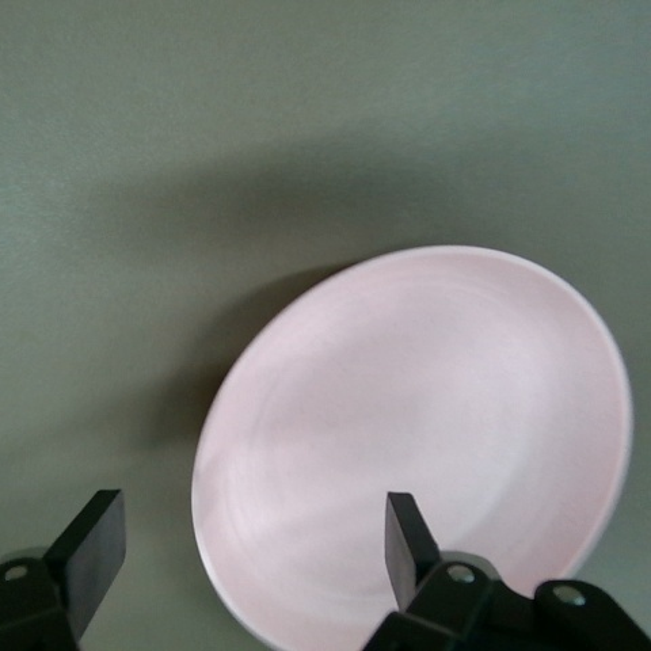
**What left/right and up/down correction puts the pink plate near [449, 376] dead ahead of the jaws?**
right by 0.085 m, up by 0.035 m

